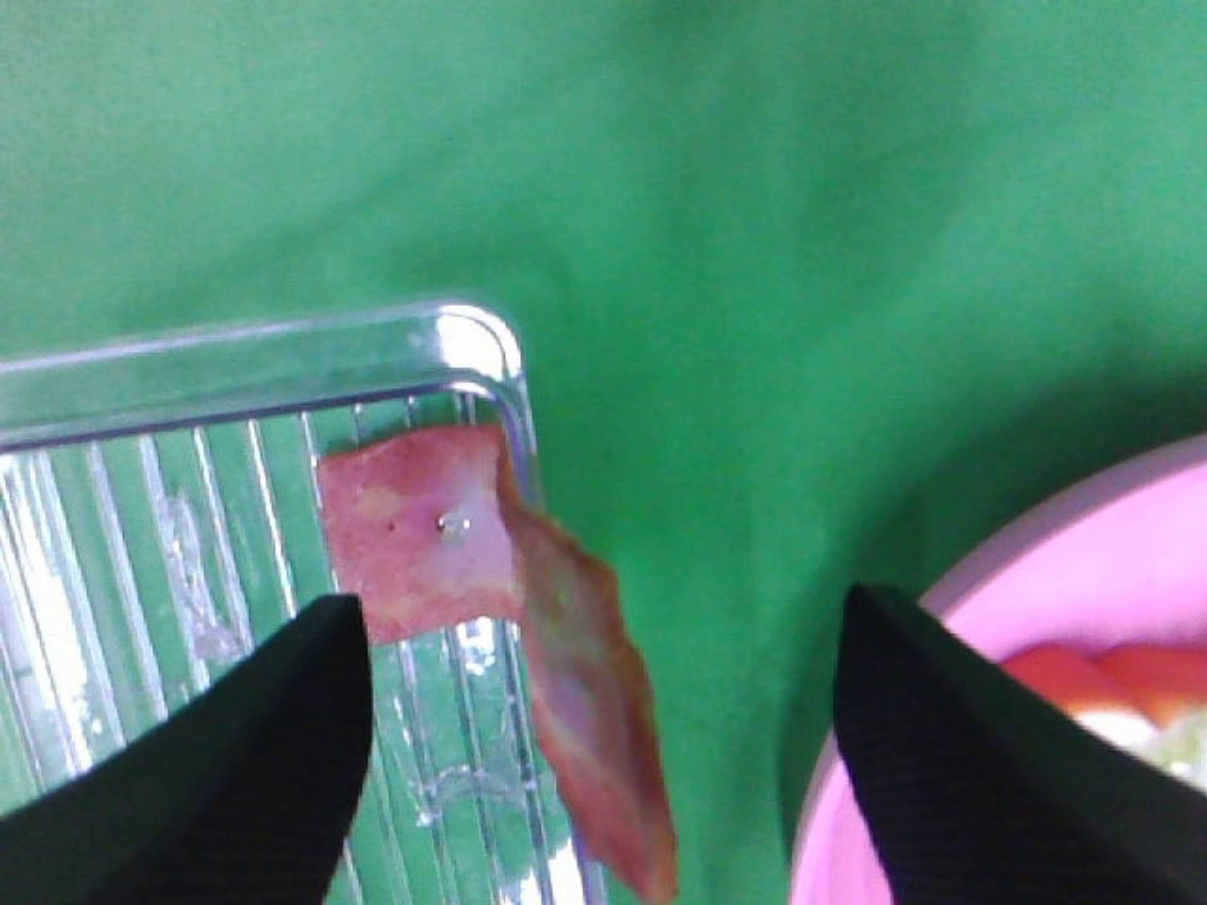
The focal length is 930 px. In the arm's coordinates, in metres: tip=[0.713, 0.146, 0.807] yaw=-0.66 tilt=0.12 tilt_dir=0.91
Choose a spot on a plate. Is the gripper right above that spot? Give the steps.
Plate: pixel (1100, 566)
Going straight down, the gripper lands at: (599, 656)
Error right in the image ≈ 0.100 m
Error up in the image ≈ -0.012 m, ignoring height (the point only appears above the landing spot because of the viewpoint)
Image right, in the arm's axes = (cos(yaw), sin(yaw)) = (cos(-0.66), sin(-0.66)) = (0.790, -0.613)
Image up, in the arm's axes = (-sin(yaw), cos(yaw)) = (0.613, 0.790)
Move = error right × image right + error up × image up = 0.100 × (0.790, -0.613) + (-0.012) × (0.613, 0.790) = (0.072, -0.071) m
New position = tip + move = (0.713, 0.146) + (0.072, -0.071) = (0.785, 0.075) m
Distance to move = √(0.072² + (-0.071)²) = 0.101 m
Lined up (within 0.02 m)? 0.101 ≥ 0.02, so no
